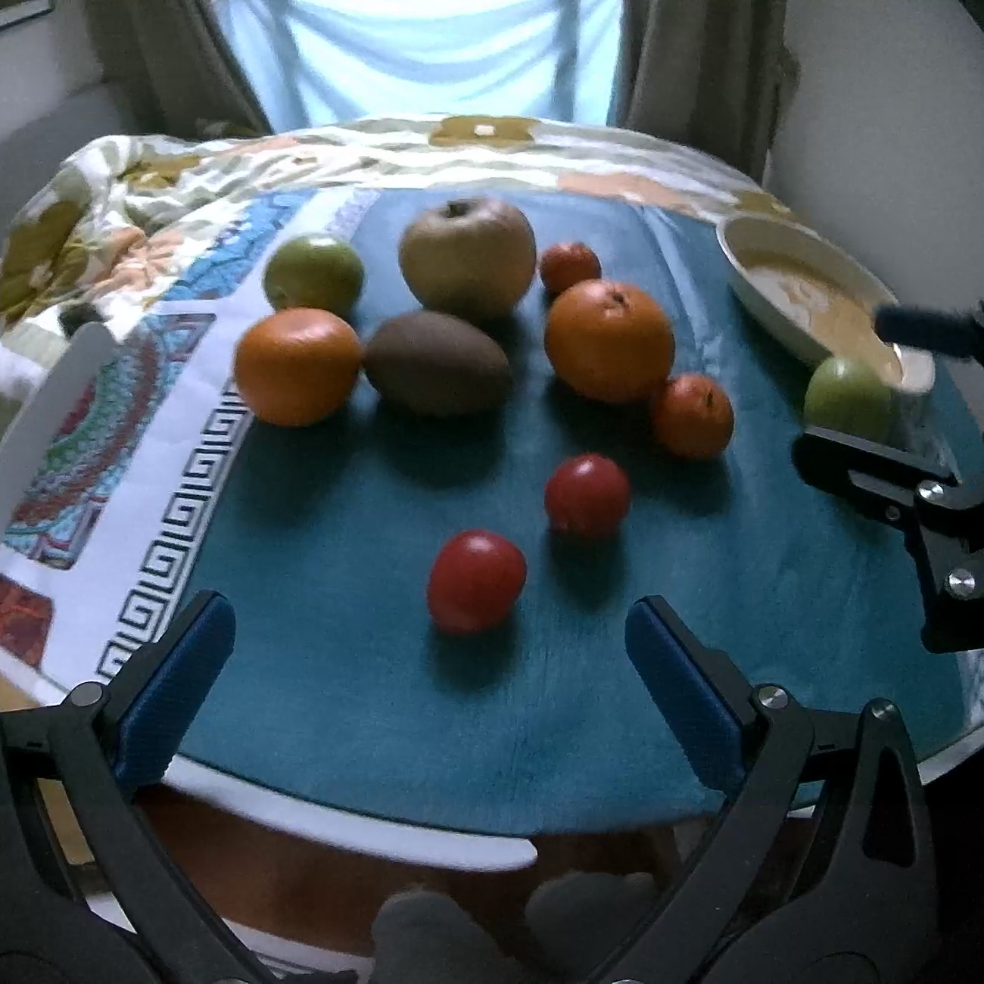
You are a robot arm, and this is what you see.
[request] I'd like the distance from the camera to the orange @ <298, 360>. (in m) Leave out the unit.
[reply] 0.176
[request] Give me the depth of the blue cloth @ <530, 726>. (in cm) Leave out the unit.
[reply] 13.1
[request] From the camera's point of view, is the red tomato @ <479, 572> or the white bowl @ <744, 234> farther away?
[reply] white bowl
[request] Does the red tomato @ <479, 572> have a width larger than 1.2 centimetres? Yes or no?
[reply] yes
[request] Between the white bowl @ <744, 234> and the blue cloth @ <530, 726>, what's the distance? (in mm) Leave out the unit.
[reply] 372
